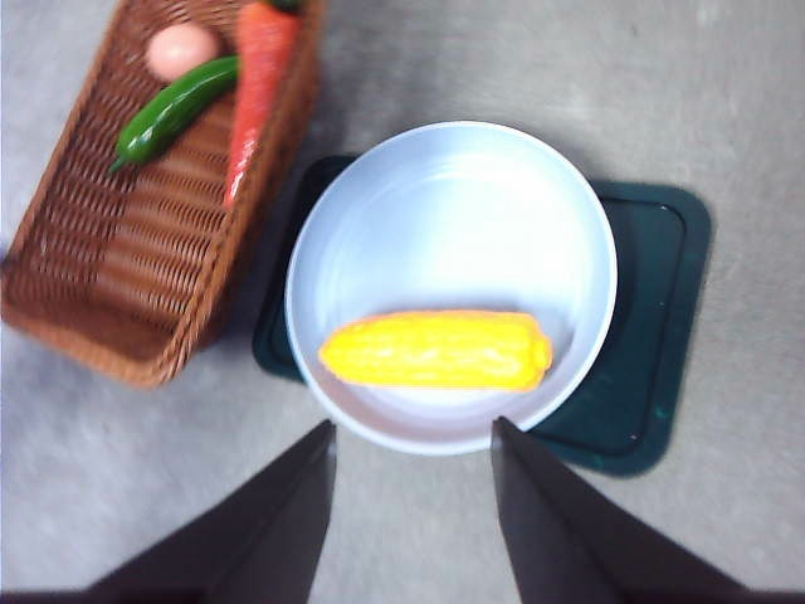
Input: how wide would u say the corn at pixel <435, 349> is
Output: 4.3 cm.
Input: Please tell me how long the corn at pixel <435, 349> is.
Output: 13.3 cm.
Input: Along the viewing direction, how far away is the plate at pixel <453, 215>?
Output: 36.3 cm.
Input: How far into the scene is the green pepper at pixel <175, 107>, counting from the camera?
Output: 42.3 cm.
